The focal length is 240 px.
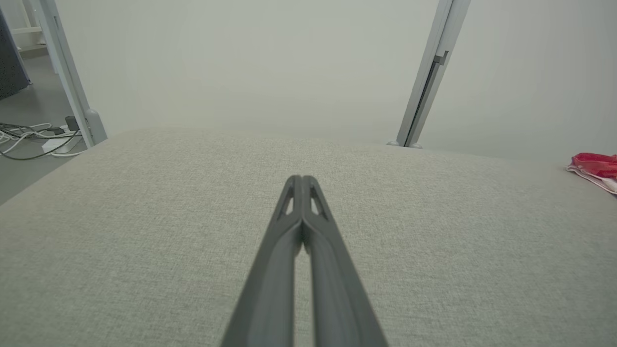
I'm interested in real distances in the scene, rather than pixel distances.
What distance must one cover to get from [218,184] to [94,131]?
0.82 m

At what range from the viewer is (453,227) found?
0.26 m

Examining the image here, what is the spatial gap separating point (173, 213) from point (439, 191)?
323 millimetres

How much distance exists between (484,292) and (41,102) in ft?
6.95

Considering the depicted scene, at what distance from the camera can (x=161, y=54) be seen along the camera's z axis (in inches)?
25.73

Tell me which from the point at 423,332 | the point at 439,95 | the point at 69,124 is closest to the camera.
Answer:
the point at 423,332

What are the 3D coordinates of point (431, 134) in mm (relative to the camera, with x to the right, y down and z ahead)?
(374, -118, 729)

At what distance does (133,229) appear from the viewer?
237mm

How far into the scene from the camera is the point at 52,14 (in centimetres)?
61.3

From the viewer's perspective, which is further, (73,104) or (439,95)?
(73,104)

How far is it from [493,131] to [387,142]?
30.9 cm

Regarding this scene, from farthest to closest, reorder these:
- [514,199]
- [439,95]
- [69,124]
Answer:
[69,124]
[439,95]
[514,199]

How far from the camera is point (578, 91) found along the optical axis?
2.034 feet

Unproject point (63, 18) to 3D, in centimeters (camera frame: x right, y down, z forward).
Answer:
(-66.9, -42.4, 61.2)

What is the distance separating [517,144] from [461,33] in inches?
15.61

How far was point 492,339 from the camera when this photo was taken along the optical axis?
178 mm

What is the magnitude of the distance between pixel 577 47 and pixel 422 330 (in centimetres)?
82.6

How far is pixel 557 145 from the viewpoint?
713 mm

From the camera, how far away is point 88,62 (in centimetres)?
68.0

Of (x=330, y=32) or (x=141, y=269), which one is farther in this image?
(x=330, y=32)

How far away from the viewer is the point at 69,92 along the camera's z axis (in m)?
0.80

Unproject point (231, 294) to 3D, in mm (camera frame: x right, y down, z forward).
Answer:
(-60, 95, 193)

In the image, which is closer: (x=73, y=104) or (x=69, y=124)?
(x=73, y=104)
